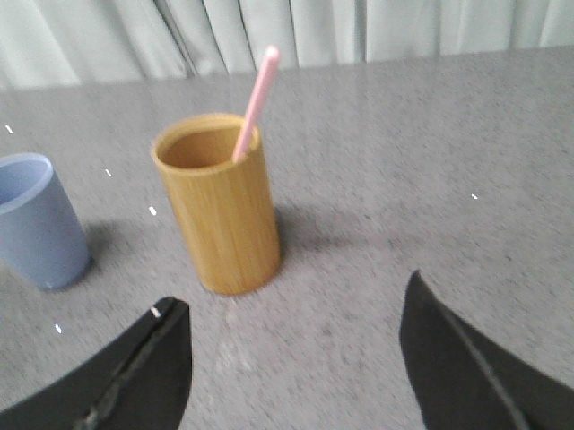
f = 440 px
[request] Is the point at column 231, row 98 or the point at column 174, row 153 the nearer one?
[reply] That would be the point at column 174, row 153.
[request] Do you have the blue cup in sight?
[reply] yes
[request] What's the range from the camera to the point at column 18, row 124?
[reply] About 69.9 cm.
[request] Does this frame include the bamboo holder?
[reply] yes
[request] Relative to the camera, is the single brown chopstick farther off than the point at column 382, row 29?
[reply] I can't see the single brown chopstick here.
